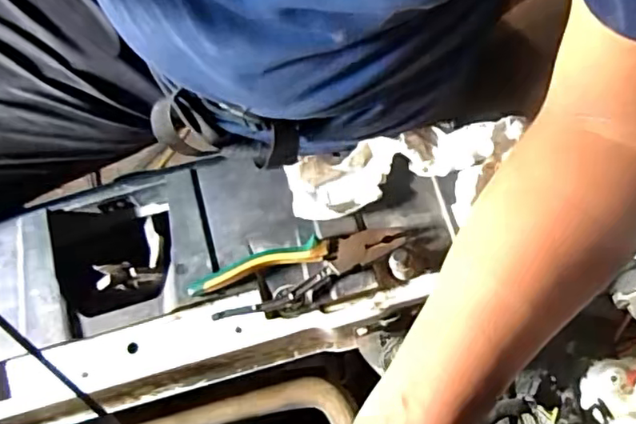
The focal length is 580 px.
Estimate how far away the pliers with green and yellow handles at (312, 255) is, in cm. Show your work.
Edges: (207, 279), (402, 236)
Actual span ~ 18.4 cm
Span in pixels = sqrt((402 - 207)**2 + (279 - 236)**2) = 200 px
Depth = focal length * actual span / span in pixels = 580 * 18.4 / 200 = 53.4 cm
